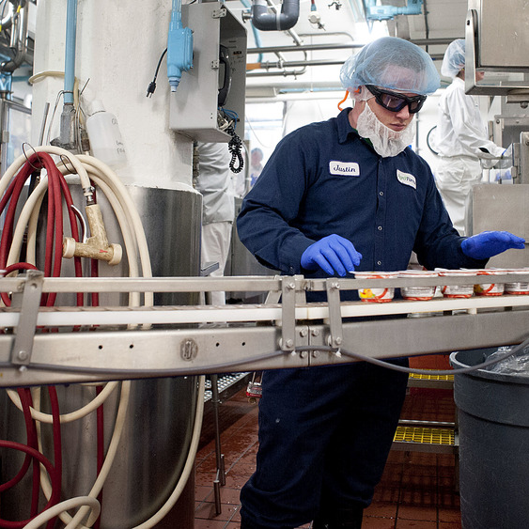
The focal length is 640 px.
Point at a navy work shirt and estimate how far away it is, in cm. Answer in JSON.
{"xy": [347, 205], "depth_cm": 164.3}
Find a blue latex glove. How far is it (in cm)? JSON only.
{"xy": [490, 244], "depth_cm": 161.0}
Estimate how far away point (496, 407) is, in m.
1.696
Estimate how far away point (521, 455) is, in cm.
167.4
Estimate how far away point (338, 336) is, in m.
1.088
